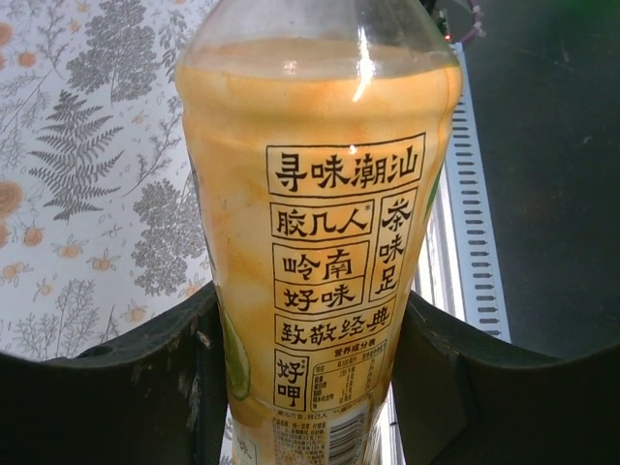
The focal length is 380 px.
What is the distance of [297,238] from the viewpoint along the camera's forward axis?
0.071m

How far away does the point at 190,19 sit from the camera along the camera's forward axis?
460 mm

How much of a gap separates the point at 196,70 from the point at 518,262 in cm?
39.1

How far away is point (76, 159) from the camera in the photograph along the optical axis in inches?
15.80

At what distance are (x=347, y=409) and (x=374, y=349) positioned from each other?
0.019 metres

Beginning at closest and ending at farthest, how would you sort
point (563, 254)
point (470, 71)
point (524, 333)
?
1. point (524, 333)
2. point (563, 254)
3. point (470, 71)

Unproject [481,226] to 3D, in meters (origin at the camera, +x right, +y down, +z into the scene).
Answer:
(0.180, -0.007, 0.387)

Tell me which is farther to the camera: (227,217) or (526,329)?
(526,329)

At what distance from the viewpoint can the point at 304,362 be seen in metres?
0.087

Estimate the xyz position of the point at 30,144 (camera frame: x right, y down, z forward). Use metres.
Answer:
(-0.298, -0.096, 0.406)

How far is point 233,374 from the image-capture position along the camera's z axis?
4.08 inches

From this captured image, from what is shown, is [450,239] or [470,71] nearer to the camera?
[450,239]

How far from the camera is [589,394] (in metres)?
0.042

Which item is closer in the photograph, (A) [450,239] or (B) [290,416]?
(B) [290,416]

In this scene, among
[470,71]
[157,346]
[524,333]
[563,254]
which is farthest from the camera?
[470,71]

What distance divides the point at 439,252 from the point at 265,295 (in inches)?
12.98

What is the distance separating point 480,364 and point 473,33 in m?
0.508

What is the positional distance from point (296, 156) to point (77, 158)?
42.2cm

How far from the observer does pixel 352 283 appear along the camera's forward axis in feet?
0.255

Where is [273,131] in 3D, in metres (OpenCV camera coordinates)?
(-0.005, -0.017, 0.063)

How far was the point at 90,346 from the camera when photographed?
346mm

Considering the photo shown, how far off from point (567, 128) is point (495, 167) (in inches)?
4.02

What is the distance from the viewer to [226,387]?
11.2cm
